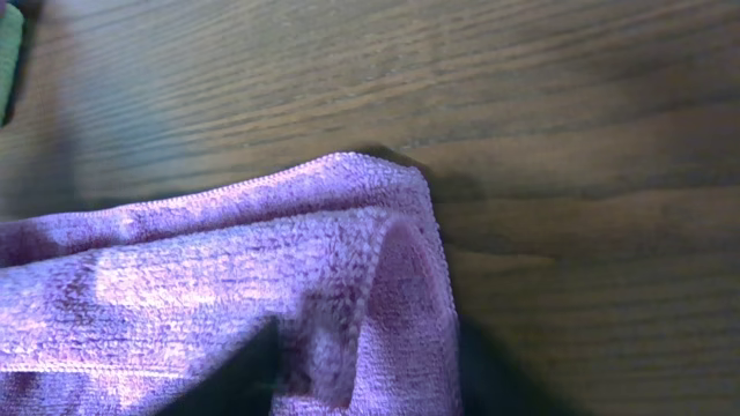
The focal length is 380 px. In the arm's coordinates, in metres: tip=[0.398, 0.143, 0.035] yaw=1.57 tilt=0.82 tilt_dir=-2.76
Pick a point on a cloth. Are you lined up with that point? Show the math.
Cloth: pixel (142, 283)
Spot straight below the gripper: (404, 340)
Offset right in the image ≈ -0.100 m
Offset up in the image ≈ 0.020 m
Image right, in the arm's axes = (cos(yaw), sin(yaw)) = (cos(1.57), sin(1.57)) = (0.001, 1.000)
Image up, in the arm's axes = (-sin(yaw), cos(yaw)) = (-1.000, 0.001)
Move = offset right * image right + offset up * image up = -0.100 * (0.001, 1.000) + 0.020 * (-1.000, 0.001) = (-0.020, -0.100) m
Goal = tip + move = (0.398, 0.143) + (-0.020, -0.100) = (0.378, 0.043) m
Length of the move = sqrt((-0.020)^2 + (-0.100)^2) = 0.102 m
Lined up (within 0.02 m)? 0.102 >= 0.02, so no
